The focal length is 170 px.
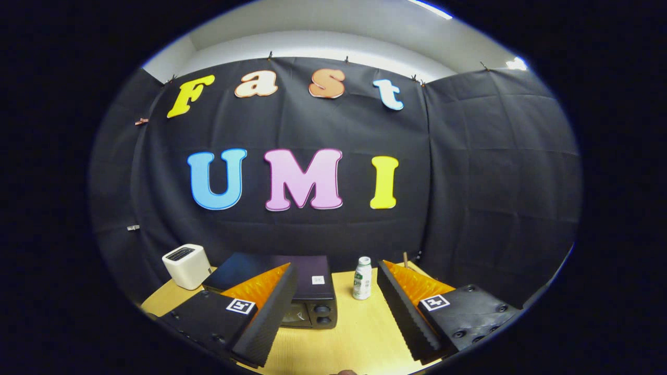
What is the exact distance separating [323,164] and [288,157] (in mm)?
176

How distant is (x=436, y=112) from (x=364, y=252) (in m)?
1.146

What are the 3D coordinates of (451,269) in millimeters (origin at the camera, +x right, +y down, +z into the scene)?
(705, 537, 790)

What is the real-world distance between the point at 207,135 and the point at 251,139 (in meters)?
0.269

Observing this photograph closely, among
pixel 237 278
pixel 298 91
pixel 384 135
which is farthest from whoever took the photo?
pixel 384 135

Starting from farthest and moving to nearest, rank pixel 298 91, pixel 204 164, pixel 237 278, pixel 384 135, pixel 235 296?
pixel 384 135 → pixel 298 91 → pixel 204 164 → pixel 237 278 → pixel 235 296

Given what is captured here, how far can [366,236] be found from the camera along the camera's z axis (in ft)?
2.986

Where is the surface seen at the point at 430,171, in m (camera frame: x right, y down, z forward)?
(0.622, -0.175, 1.017)

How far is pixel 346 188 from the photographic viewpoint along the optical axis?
861 millimetres

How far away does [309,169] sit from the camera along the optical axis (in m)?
0.804

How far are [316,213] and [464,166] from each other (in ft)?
2.892

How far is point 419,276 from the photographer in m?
0.101

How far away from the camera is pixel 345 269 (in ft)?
2.910

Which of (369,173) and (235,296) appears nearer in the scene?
(235,296)

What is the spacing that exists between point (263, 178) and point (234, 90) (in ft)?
2.067

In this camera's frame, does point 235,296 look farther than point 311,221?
No

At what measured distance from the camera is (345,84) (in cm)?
81.9

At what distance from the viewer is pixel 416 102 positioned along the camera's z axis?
0.963 m

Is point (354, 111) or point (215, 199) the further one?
point (354, 111)

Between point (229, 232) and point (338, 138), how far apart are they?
77.9cm

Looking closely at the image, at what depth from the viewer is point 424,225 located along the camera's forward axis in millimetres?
1034

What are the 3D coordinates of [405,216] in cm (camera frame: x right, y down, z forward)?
(41.4, 15.4, 97.8)

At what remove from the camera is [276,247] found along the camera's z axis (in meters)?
0.778
